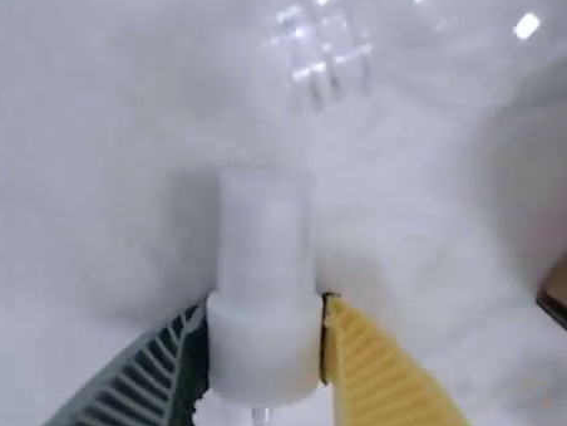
(1) In this picture, how far from the camera is the spot at 499,385? In m, please. Return JSON.
Solution: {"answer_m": 0.143}
(2) Which has the lower depth value, the spot at 21,331 or the spot at 105,396? Return JSON.
Solution: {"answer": "spot at 105,396"}
(3) Let me know the depth of the bare bottle at 316,45. In m, please. Return JSON.
Solution: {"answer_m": 0.119}
